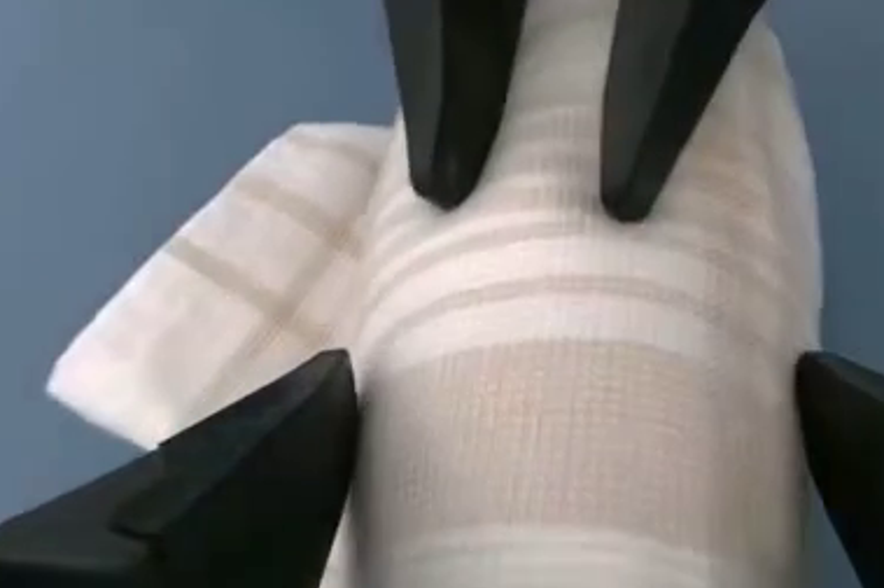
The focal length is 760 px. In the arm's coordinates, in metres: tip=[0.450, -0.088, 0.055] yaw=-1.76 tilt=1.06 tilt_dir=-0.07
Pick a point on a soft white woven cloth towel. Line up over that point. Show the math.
Soft white woven cloth towel: pixel (574, 402)
Spot straight below the gripper: (582, 402)
Gap right in the picture ≈ 0.001 m
Gap up in the picture ≈ -0.008 m
Picture right, in the arm's axes = (cos(yaw), sin(yaw)) = (cos(-1.76), sin(-1.76)) = (-0.188, -0.982)
Picture up, in the arm's axes = (-sin(yaw), cos(yaw)) = (0.982, -0.188)
Move = gap right · picture right + gap up · picture up = 0.001 · (-0.188, -0.982) + (-0.008) · (0.982, -0.188) = (-0.008, 0.001) m
Target = tip + move = (0.450, -0.088) + (-0.008, 0.001) = (0.442, -0.087) m
Length of the move = √((-0.008)² + 0.001²) = 0.008 m
Lined up to begin with (within 0.02 m)? 0.008 < 0.02, so yes
